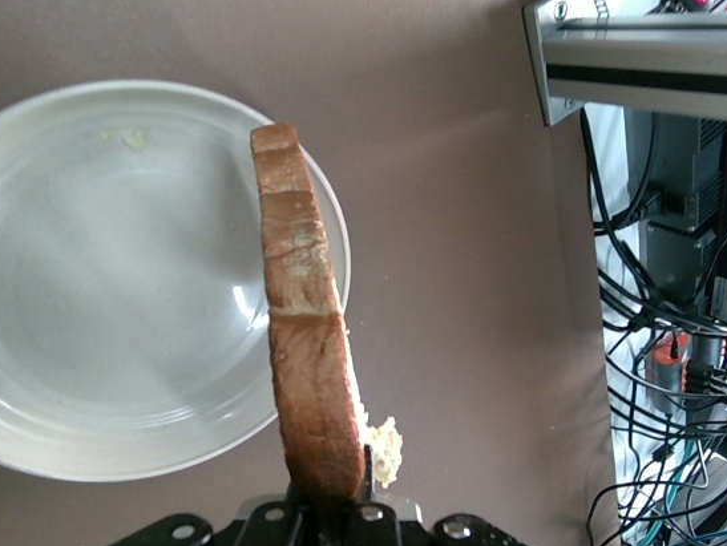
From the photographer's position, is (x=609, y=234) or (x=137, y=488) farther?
(x=609, y=234)

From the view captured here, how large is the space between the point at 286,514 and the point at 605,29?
31.9cm

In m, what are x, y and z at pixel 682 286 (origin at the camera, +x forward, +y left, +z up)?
(0.485, -0.304, -0.013)

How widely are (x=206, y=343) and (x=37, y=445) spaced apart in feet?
0.295

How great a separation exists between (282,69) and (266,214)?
0.470 ft

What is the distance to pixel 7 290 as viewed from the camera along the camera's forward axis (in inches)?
8.86

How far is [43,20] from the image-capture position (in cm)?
20.4

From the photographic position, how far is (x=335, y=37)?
0.265 m

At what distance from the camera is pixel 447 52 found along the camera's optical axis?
30.2cm

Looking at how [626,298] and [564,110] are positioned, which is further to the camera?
[626,298]

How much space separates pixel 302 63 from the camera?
0.261 m

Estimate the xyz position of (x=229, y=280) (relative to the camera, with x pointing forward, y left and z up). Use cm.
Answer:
(27.6, 7.2, -0.4)

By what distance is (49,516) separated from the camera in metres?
0.280

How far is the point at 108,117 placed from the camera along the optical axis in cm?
21.5

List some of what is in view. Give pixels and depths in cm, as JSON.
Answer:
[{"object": "slice", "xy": [306, 340], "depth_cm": 11.4}]

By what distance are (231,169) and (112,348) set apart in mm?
108

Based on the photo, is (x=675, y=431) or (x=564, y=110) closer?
(x=564, y=110)

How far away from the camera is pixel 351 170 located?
298 millimetres
